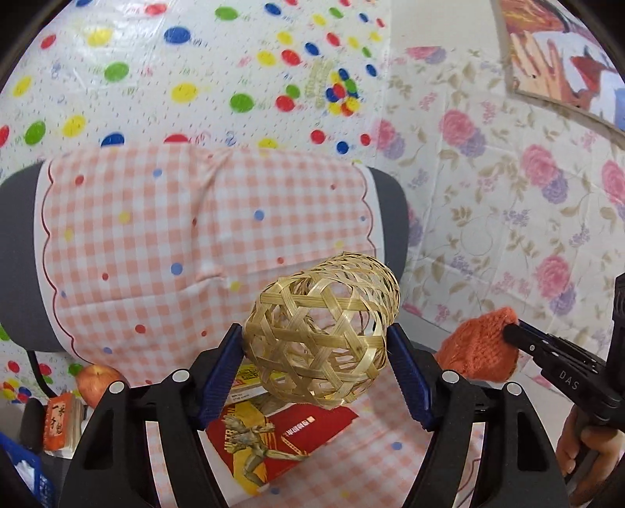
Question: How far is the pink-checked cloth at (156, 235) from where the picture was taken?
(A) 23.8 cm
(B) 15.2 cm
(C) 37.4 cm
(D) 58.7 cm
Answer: (A) 23.8 cm

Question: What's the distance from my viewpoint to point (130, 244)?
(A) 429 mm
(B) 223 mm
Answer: (B) 223 mm

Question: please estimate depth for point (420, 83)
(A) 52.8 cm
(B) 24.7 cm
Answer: (A) 52.8 cm

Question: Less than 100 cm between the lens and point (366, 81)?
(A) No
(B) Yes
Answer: (B) Yes

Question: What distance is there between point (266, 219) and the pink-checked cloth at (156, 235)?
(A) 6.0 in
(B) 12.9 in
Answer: (A) 6.0 in

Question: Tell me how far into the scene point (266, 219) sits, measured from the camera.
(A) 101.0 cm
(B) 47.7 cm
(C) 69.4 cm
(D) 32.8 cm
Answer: (D) 32.8 cm

